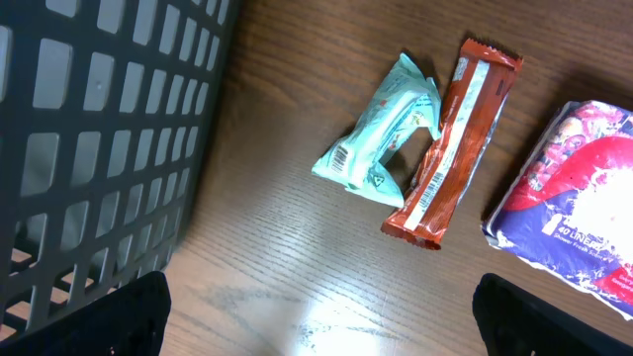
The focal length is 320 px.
Is the green packet positioned to the left or right of the gripper in this frame? right
Is the barcode at (431, 189) leftwards compared to the claw? Answer yes or no. no
In this picture, how far from the camera is the barcode at (431, 189)? Answer in cm. No need to be exact. Leave out the unit. 26
From the tips of the fingers, how far forward along the approach axis is the green packet? Answer in cm. No need to be exact. Leave out the unit. 17
